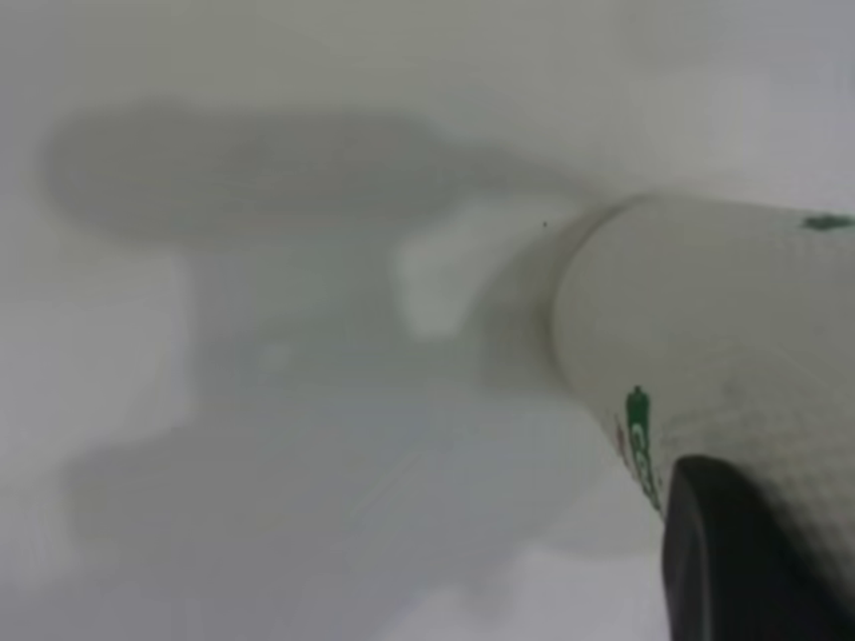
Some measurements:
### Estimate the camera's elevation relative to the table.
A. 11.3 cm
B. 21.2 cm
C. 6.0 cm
B

